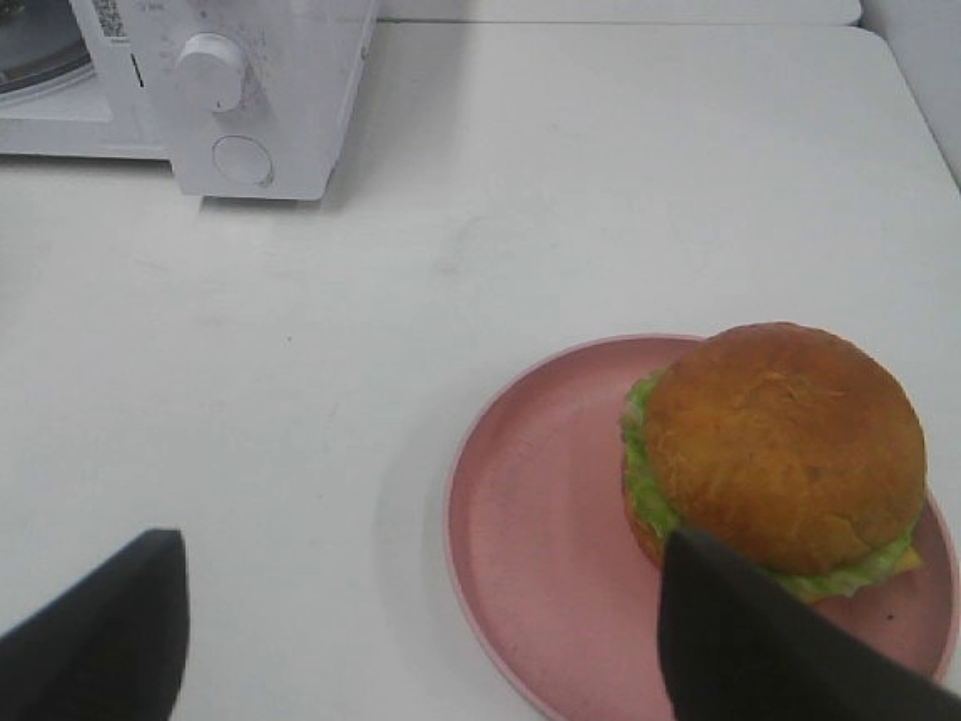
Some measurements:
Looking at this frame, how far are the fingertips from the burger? roughly 22.8cm
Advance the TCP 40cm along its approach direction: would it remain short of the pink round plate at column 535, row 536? no
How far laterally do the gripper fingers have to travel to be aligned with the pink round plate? 5.5cm right
